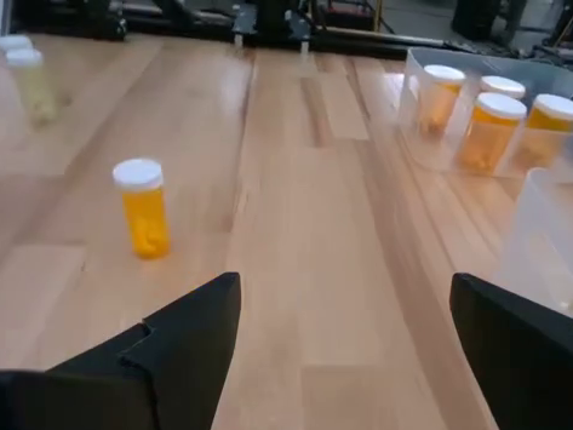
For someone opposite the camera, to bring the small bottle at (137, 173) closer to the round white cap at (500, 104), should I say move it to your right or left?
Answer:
Left
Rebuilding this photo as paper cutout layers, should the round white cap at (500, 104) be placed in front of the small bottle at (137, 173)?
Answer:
No
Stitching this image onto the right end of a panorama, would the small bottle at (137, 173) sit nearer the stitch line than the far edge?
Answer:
Yes
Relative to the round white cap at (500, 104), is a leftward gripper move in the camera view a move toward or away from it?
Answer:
Away from
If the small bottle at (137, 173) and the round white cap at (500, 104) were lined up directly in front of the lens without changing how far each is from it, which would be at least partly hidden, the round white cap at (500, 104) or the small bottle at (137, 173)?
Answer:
The round white cap
